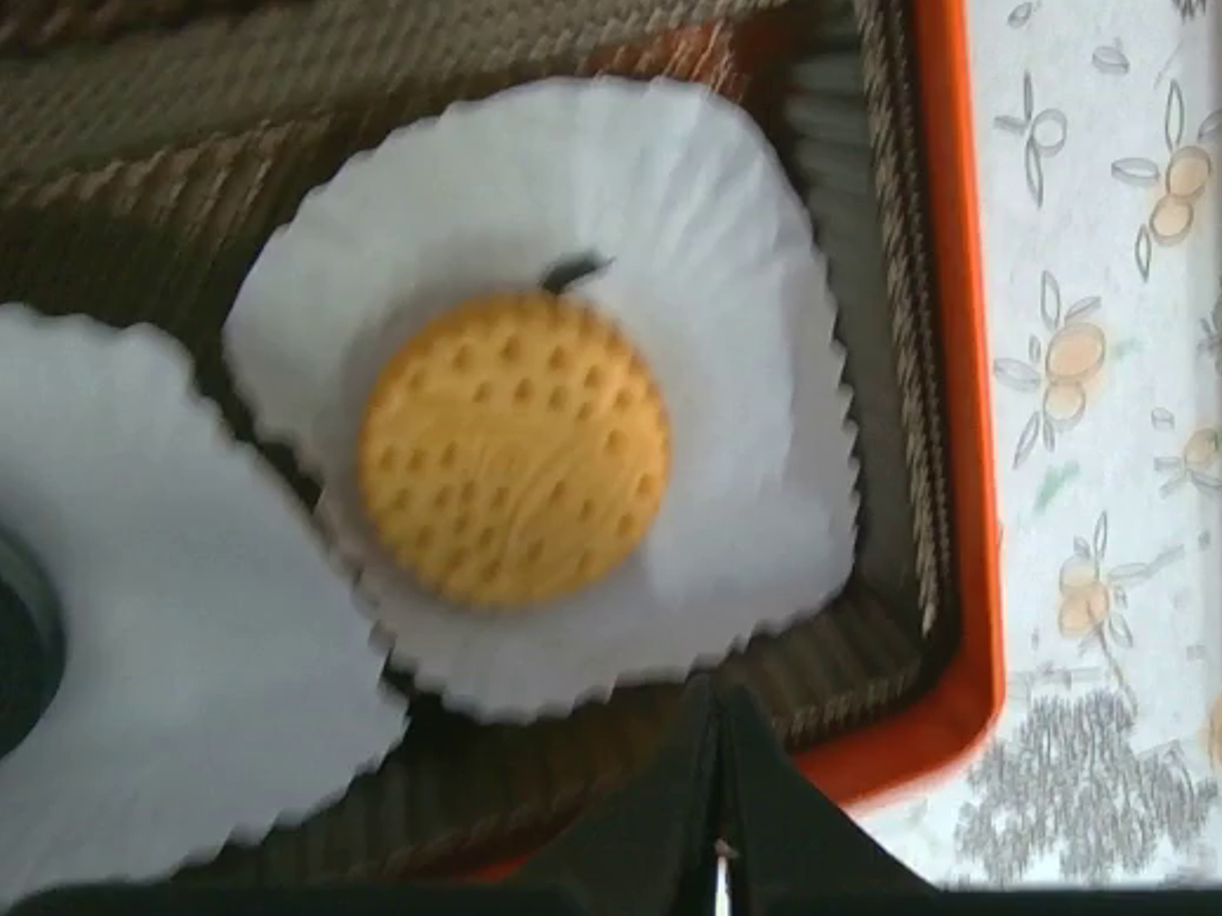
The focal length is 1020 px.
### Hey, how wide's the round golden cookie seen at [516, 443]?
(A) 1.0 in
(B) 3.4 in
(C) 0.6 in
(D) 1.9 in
(D) 1.9 in

